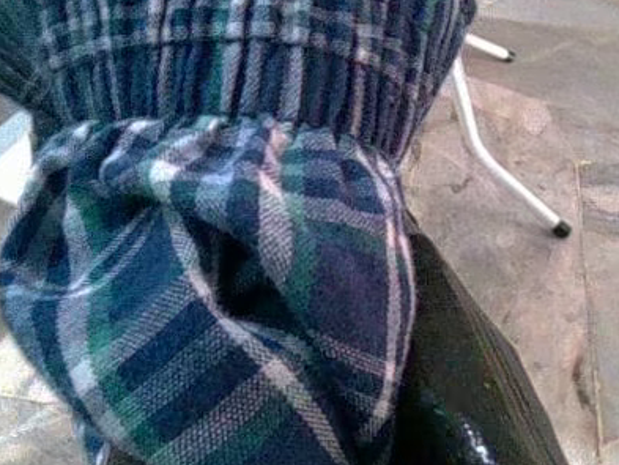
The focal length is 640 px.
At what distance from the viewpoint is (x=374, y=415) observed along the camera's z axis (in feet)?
0.199

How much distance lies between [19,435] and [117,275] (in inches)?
36.09

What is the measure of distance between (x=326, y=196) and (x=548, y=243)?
3.797ft

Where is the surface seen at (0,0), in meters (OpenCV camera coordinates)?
(-0.039, -0.029, 0.078)

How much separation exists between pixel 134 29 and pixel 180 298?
0.111 ft

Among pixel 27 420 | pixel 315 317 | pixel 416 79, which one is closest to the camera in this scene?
pixel 315 317

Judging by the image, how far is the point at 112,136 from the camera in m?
0.072

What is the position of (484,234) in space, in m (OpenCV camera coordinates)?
(0.308, 0.002, 1.145)

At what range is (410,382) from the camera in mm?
64

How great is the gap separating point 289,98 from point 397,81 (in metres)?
0.015

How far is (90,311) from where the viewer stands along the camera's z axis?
62 millimetres

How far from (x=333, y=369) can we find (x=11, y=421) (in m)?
0.935

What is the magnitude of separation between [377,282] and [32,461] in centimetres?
90.8

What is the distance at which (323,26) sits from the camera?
7.2 centimetres

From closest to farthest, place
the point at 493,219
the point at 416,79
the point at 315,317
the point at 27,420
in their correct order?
the point at 315,317 → the point at 416,79 → the point at 27,420 → the point at 493,219

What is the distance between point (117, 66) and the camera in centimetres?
7.3

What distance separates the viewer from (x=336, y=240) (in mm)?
61

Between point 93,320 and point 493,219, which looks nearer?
point 93,320

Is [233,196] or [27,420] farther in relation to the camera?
[27,420]

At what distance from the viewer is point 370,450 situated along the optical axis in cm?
6.2

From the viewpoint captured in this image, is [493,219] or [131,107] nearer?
[131,107]

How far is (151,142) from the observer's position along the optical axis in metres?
0.069

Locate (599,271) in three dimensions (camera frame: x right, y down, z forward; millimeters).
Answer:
(493, 66, 1108)
